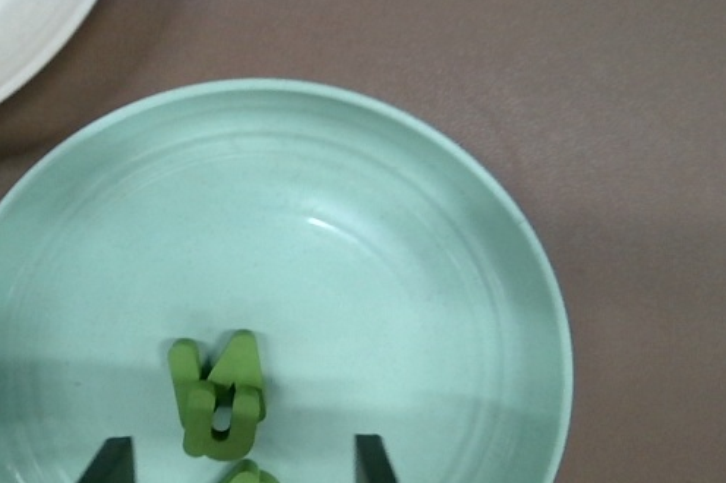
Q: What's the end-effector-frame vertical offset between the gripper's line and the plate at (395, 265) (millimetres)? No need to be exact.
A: Up: 51 mm.
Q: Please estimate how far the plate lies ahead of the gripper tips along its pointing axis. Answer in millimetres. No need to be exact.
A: 37 mm.
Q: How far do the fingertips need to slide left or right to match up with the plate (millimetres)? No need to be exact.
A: Right: 51 mm.
